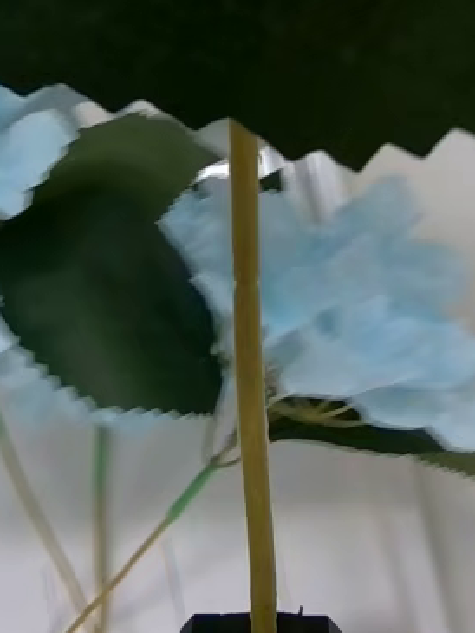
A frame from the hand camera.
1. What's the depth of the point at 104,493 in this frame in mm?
346 millimetres.
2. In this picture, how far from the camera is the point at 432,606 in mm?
340 millimetres.
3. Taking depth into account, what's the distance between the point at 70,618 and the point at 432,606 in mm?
180 millimetres.
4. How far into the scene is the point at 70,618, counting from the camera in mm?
340 millimetres.
